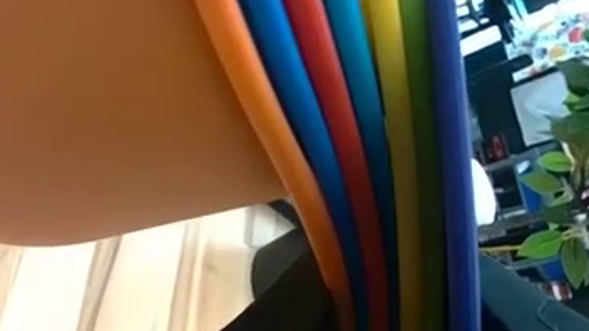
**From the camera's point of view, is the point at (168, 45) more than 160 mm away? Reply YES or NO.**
NO

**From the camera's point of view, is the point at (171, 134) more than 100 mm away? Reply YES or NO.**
NO

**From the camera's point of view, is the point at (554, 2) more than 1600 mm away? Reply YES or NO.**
YES

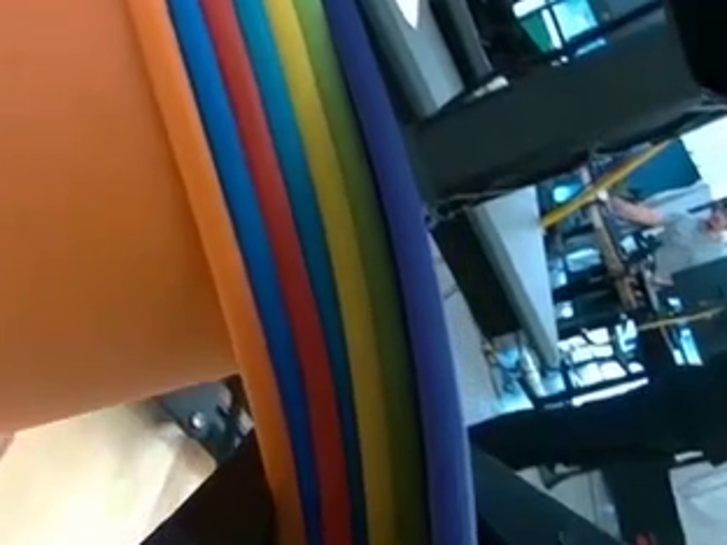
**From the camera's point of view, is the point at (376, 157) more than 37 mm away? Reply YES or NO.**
YES

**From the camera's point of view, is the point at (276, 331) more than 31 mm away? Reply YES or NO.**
YES

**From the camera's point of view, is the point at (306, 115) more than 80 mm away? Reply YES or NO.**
NO

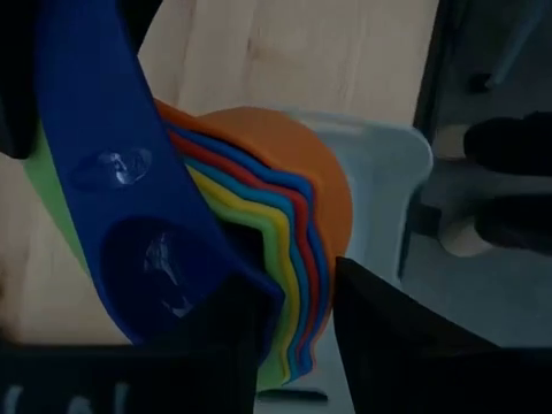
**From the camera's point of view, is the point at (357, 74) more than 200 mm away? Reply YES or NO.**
YES

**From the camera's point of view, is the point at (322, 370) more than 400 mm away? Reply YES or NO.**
NO

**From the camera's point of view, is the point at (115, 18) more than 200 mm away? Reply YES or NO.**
NO

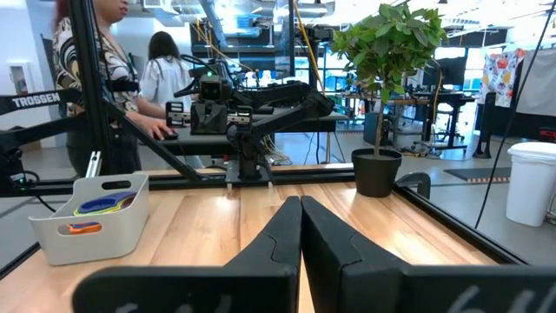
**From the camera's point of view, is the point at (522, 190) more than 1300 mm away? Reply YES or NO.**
YES

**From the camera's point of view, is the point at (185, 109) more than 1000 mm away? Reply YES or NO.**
NO

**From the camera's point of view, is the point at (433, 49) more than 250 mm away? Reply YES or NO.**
YES

